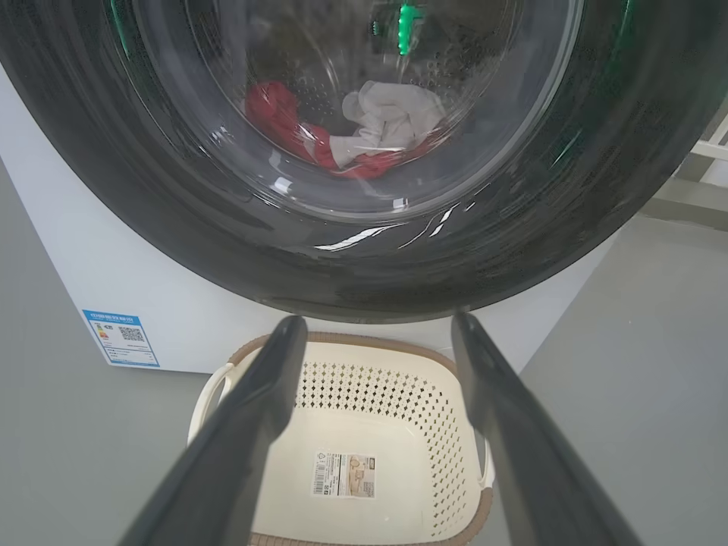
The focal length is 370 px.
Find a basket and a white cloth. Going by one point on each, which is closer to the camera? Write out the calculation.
Basket: at (380, 410), depth ≈ 53.4 cm
White cloth: at (396, 111), depth ≈ 40.8 cm
Depths: 40.8 < 53.4
Answer: white cloth
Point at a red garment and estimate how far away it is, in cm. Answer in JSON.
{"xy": [272, 101], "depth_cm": 37.8}
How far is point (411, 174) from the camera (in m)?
0.38
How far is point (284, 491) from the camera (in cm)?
45.0
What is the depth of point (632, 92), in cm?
24.1
